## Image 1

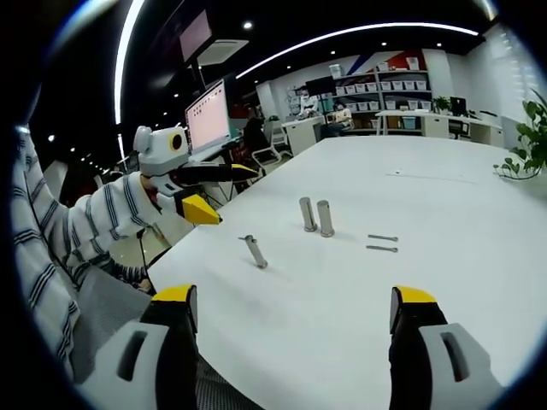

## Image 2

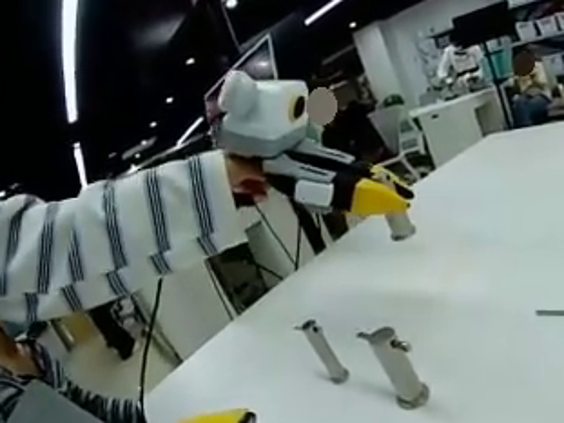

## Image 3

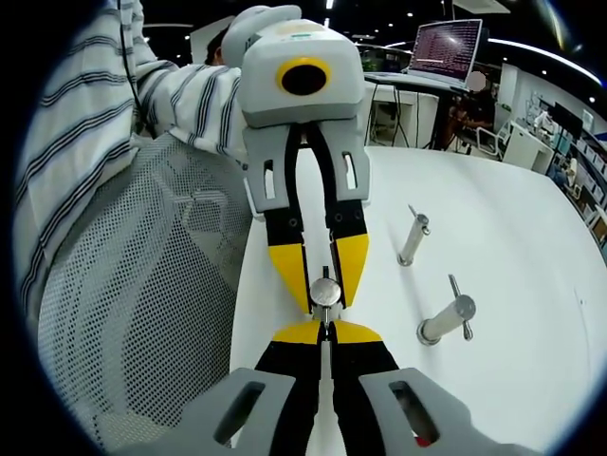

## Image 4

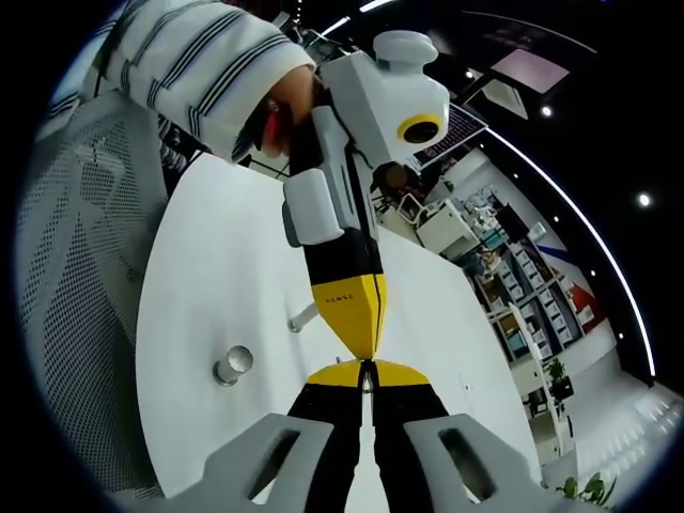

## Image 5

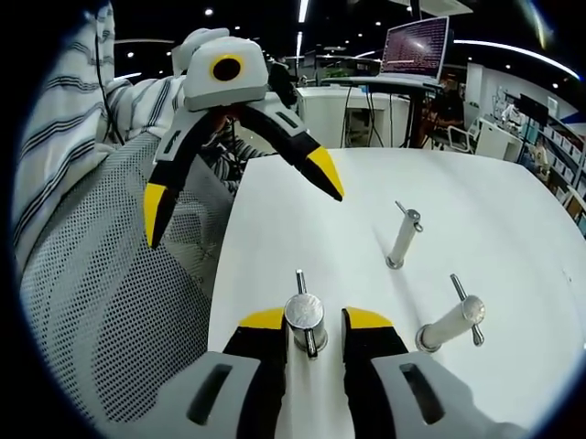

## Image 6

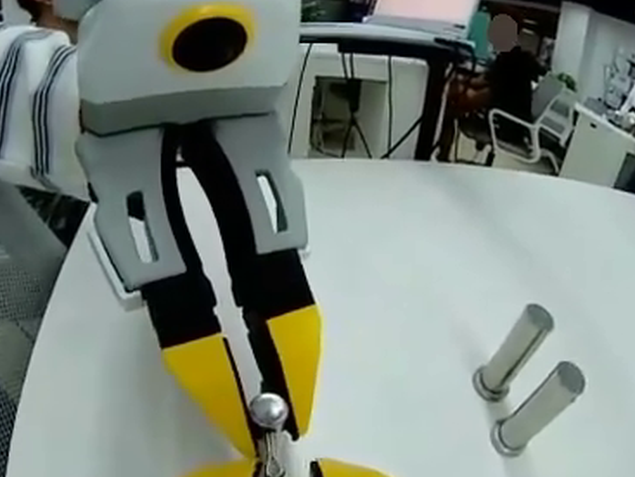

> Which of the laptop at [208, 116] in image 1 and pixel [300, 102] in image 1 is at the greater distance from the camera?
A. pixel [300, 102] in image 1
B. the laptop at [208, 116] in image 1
A. pixel [300, 102] in image 1
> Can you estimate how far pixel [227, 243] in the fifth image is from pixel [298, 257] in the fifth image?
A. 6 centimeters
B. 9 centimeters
B. 9 centimeters
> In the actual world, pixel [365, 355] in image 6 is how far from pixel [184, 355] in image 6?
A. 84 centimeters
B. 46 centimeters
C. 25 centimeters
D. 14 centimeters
D. 14 centimeters
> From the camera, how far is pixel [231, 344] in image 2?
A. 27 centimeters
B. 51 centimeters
B. 51 centimeters
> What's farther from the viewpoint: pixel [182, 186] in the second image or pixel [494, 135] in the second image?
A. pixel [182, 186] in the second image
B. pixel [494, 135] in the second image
B. pixel [494, 135] in the second image
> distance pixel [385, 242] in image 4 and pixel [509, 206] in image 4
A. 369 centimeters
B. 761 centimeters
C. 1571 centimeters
A. 369 centimeters
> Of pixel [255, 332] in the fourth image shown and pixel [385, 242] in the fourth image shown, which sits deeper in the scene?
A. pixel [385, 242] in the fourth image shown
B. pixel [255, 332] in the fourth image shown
A. pixel [385, 242] in the fourth image shown
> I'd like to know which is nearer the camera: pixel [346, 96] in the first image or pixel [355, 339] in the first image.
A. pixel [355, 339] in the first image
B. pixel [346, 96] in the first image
A. pixel [355, 339] in the first image
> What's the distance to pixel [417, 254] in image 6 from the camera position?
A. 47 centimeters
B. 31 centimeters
B. 31 centimeters
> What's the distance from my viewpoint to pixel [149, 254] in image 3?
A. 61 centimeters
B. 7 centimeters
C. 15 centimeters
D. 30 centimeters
C. 15 centimeters
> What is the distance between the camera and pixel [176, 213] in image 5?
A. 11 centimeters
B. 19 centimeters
B. 19 centimeters
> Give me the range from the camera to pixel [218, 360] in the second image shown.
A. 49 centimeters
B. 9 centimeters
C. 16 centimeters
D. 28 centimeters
A. 49 centimeters
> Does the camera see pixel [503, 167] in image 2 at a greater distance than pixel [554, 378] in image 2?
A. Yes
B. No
A. Yes
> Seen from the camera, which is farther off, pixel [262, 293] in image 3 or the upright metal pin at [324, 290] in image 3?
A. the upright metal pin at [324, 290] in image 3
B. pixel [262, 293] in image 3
B. pixel [262, 293] in image 3
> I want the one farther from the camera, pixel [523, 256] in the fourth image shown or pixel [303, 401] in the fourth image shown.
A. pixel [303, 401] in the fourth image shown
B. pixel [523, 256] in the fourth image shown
B. pixel [523, 256] in the fourth image shown
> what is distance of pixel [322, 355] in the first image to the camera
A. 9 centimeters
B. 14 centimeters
B. 14 centimeters
